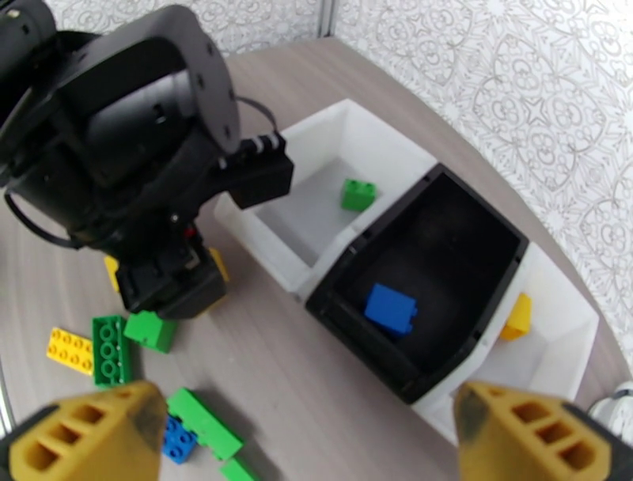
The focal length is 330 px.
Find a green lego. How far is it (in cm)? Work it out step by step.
Position in the image: (358, 194)
Edges: (354, 211), (362, 181)
Apparent size = sqrt((362 - 354)^2 + (211 - 181)^2) = 31 px
Physical size: about 3.3 cm
Depth = focal length * physical size / apparent size = 330 * 3.3 / 31 = 35.1 cm
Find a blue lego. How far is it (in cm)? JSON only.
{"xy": [390, 307], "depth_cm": 26.5}
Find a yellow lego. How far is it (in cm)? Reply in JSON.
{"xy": [518, 316], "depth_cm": 26.9}
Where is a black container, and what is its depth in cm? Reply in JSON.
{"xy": [483, 237], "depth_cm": 29.4}
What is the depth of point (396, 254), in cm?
32.9
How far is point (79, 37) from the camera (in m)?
0.107
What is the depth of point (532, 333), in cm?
29.5
